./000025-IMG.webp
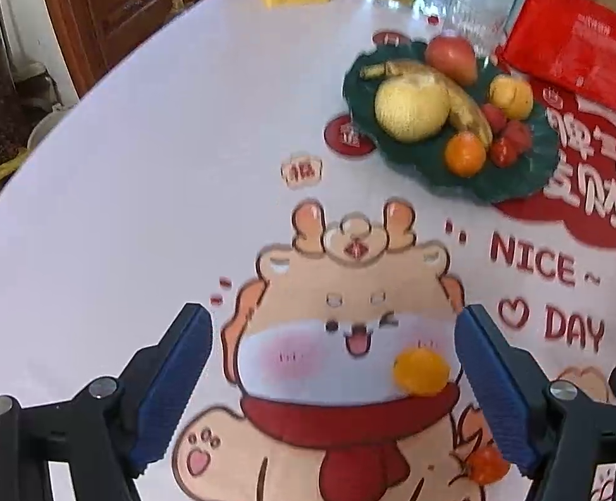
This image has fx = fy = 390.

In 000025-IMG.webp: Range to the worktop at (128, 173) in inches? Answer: About 13 inches.
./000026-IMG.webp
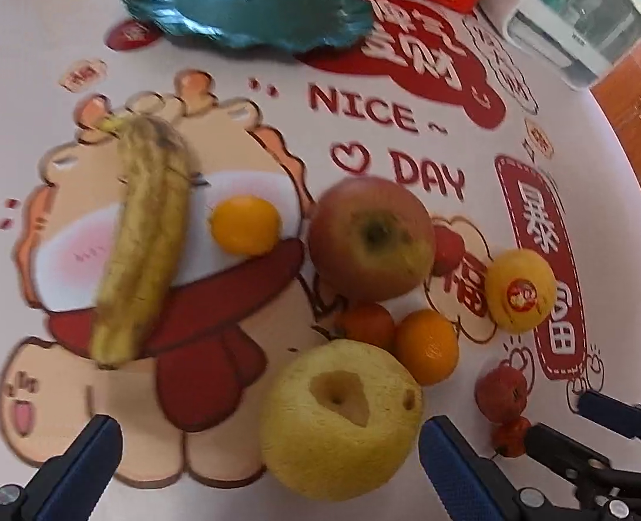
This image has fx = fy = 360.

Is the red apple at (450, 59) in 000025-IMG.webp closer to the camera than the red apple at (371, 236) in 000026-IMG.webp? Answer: No.
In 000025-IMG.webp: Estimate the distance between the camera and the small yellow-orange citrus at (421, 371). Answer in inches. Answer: About 9 inches.
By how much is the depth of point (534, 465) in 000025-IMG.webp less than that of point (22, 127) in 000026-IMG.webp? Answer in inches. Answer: 5 inches.
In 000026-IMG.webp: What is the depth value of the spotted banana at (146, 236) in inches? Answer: About 6 inches.
